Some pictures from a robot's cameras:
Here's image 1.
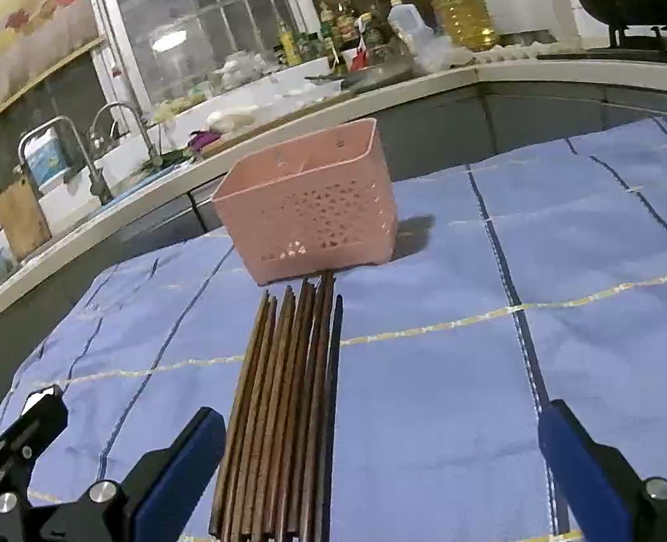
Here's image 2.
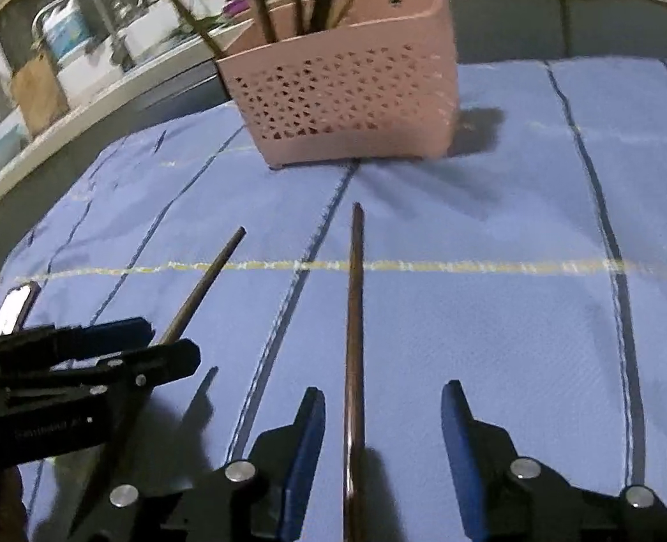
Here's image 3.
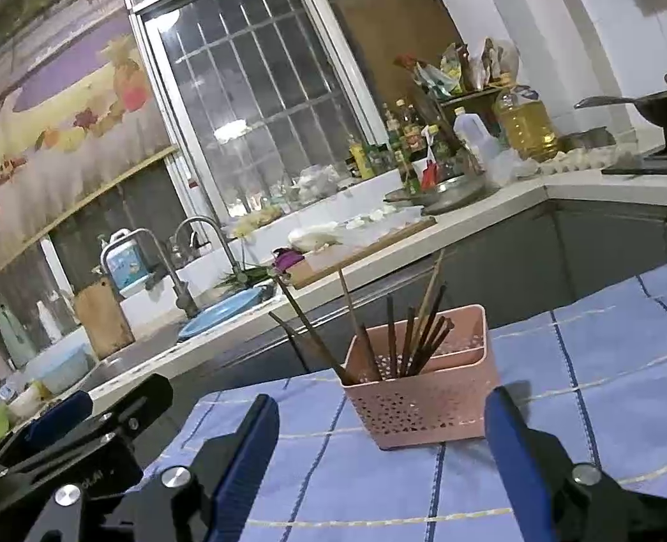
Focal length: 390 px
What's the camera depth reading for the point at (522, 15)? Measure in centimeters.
106.2 centimetres
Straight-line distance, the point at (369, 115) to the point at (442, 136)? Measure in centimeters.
33.4 centimetres
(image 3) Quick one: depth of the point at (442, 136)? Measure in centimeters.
123.2 centimetres
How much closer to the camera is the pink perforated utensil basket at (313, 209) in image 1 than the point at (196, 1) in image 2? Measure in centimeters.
58.4 centimetres
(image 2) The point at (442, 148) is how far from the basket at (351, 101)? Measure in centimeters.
6.9 centimetres
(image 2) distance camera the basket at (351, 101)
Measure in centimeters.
24.5 centimetres
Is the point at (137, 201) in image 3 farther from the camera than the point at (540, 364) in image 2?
Yes
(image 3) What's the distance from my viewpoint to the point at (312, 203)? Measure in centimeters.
137.1 centimetres
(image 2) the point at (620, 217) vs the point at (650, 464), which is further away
The point at (620, 217)
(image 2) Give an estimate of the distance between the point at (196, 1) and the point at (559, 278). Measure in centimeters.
124.7 centimetres
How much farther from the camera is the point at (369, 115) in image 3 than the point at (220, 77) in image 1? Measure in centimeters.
23.6 centimetres
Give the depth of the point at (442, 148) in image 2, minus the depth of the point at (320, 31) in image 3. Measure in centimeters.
-113.3 centimetres
